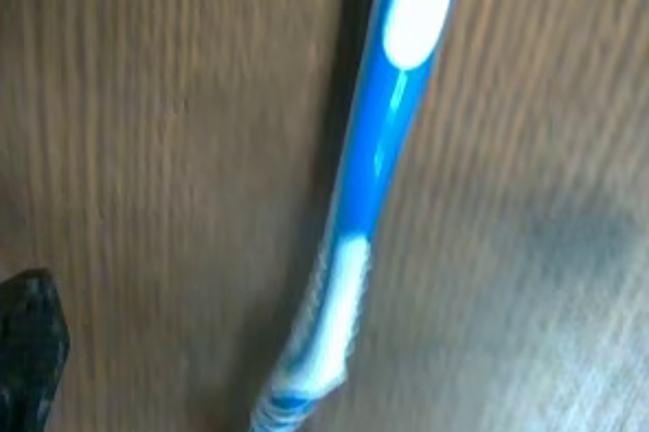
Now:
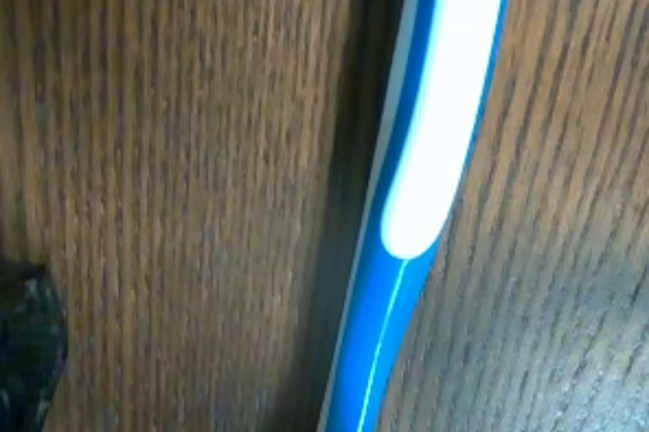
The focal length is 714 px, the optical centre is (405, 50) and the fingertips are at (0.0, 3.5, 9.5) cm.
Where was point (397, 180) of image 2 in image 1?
out of view
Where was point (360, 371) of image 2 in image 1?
[362, 174]
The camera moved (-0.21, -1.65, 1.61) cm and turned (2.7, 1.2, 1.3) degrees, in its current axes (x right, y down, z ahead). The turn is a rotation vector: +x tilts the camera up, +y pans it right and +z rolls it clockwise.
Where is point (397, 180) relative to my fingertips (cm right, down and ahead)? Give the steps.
Match in image 1: out of view, so can't triangulate
Estimated depth ≈ 7.6 cm
Right of the camera = (x - centre x) · depth / focal length = (397 - 405) · 7.6 / 714 = -0.1 cm
Down from the camera = (y - centre y) · depth / focal length = (180 - 50) · 7.6 / 714 = 1.4 cm
Offset = (right, down, depth) - fingertips = (-0.1, 1.4, 7.6) - (0.0, 3.5, 9.5) = (-0.1, -2.1, -1.9) cm
Between the fingers? no
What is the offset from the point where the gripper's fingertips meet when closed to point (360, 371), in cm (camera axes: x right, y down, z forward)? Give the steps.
Match in image 1: (362, 174)
Lens distortion: small
With the camera's turn undone = (362, 174) rotated by (-2.7, -1.2, -1.3) degrees = (350, 210)
Disparity in y = 210 - 371 = -161 px
Pixels from centre = 210 - 50 = 160 px
Depth = (focal length · move down - pixels from centre · move ahead) / disparity = (714 · (-1.65) - 160 · 1.61) / (-161) = (-1178.1 - 257.6) / (-161) = -1435.7 / (-161) = 8.9 cm
Right of the camera = (x - centre x) · depth / focal length = (360 - 405) · 8.9 / 714 = -0.6 cm
Down from the camera = (y - centre y) · depth / focal length = (371 - 50) · 8.9 / 714 = 4.0 cm
Offset = (right, down, depth) - fingertips = (-0.6, 4.0, 8.9) - (0.0, 3.5, 9.5) = (-0.6, 0.5, -0.6) cm
Between the fingers? yes
